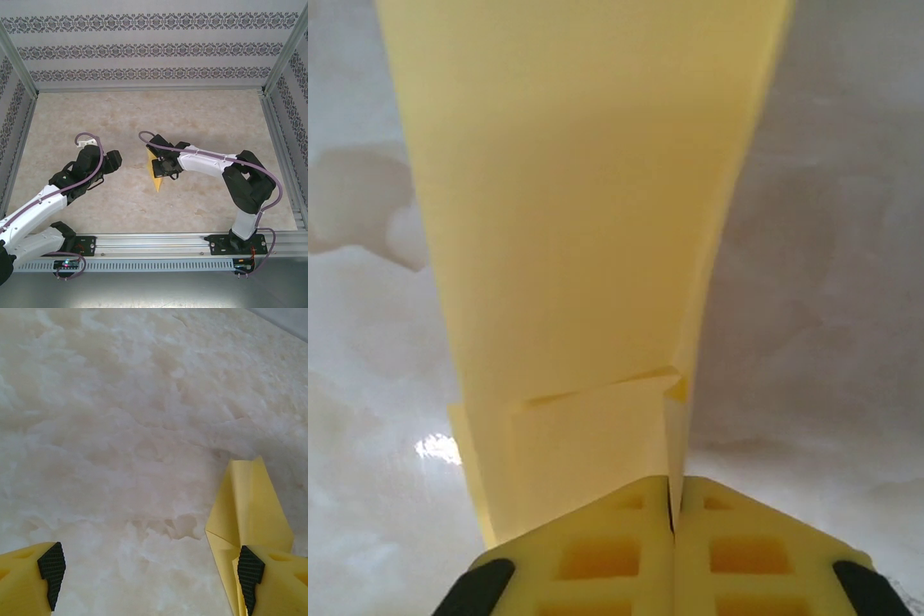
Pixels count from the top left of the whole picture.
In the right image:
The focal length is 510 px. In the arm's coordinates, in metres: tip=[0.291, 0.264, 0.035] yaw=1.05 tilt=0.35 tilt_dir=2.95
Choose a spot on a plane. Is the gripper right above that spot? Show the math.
Plane: pixel (585, 218)
Where the gripper would land: (688, 449)
Error right in the picture ≈ -0.024 m
Error up in the picture ≈ 0.054 m
Picture right, in the arm's axes = (cos(yaw), sin(yaw)) = (cos(1.05), sin(1.05)) = (0.498, 0.867)
Picture up, in the arm's axes = (-sin(yaw), cos(yaw)) = (-0.867, 0.498)
Move = error right × picture right + error up × picture up = -0.024 × (0.498, 0.867) + 0.054 × (-0.867, 0.498) = (-0.059, 0.006) m
Goal = tip + move = (0.291, 0.264) + (-0.059, 0.006) = (0.232, 0.270) m
Distance to move = √((-0.059)² + 0.006²) = 0.059 m
Lined up (within 0.02 m)? 0.059 ≥ 0.02, so no
